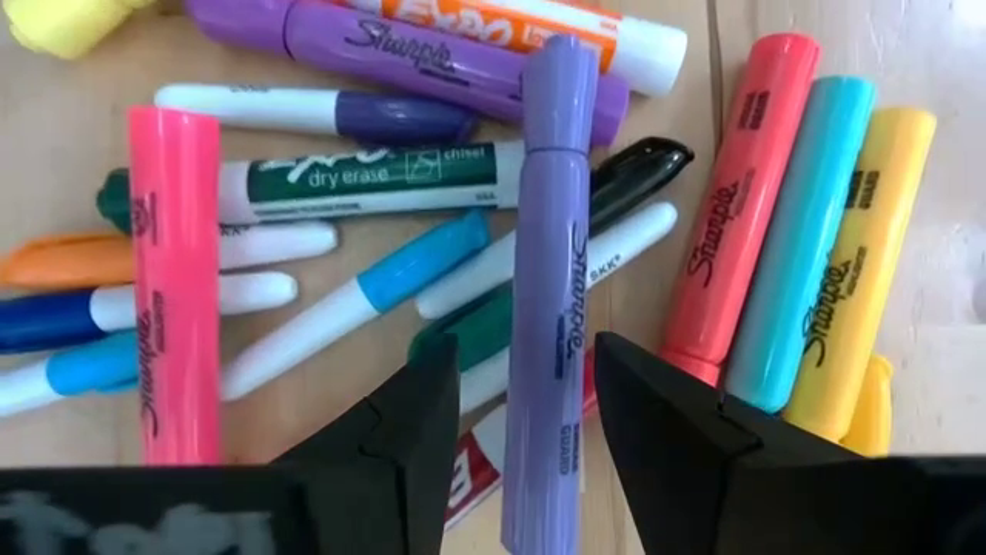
1. In this photo, which way should my eyes move to go from the lavender Sharpie marker at (539, 526) to the blue marker at (764, 356), right or left? Return JSON.
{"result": "right"}
2. If a divider were set up midway between the blue marker at (764, 356) and the lavender Sharpie marker at (539, 526), which compartment would the lavender Sharpie marker at (539, 526) end up in, from the camera's view: right or left? Return JSON.
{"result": "left"}
